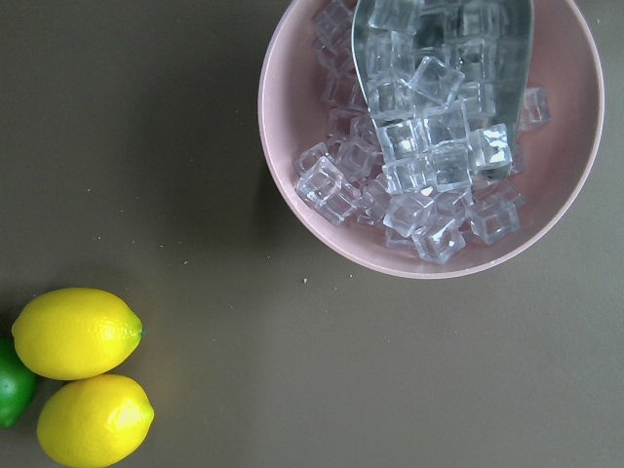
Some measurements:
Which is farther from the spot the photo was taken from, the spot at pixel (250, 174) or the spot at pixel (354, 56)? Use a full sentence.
Out of the spot at pixel (250, 174) and the spot at pixel (354, 56), the one further from the camera is the spot at pixel (250, 174).
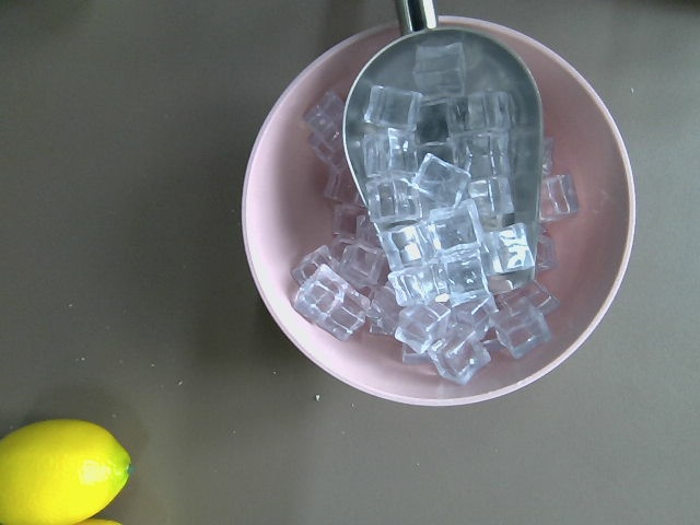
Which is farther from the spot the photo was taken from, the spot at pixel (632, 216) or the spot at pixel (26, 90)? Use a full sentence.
Out of the spot at pixel (632, 216) and the spot at pixel (26, 90), the one further from the camera is the spot at pixel (26, 90).
